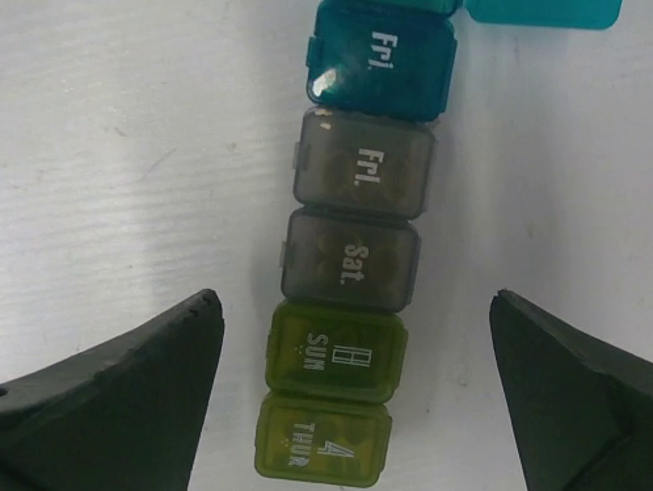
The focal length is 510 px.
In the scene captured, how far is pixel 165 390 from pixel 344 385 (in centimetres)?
6.1

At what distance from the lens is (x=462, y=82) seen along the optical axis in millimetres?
162

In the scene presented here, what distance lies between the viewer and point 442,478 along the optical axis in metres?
0.188

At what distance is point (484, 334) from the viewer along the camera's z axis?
17.7 centimetres

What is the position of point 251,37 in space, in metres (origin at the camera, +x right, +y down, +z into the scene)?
(-0.024, -0.065, 0.161)

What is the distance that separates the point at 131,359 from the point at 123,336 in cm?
1.4

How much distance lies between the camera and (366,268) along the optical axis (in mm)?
151

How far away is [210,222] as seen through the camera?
6.79 inches

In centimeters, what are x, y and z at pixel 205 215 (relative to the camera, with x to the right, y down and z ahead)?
(-4.0, -1.0, 17.2)

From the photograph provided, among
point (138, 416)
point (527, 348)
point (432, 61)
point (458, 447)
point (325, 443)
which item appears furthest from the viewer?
point (458, 447)

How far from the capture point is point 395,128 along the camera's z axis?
5.61 inches

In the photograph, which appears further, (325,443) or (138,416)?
(325,443)

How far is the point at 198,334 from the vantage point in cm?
13.2

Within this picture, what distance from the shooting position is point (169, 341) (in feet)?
0.370

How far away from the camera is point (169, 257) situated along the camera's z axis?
0.175 m

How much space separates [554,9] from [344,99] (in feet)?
0.198

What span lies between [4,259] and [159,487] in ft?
0.358

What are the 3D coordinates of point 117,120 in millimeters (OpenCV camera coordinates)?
(-67, -40, 167)

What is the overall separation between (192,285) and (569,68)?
0.474 feet

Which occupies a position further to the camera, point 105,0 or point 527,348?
point 105,0

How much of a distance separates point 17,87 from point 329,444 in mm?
149

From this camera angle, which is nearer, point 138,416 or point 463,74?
point 138,416

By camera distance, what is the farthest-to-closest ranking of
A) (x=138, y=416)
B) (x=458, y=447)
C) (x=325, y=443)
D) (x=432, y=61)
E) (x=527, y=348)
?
(x=458, y=447), (x=325, y=443), (x=432, y=61), (x=527, y=348), (x=138, y=416)
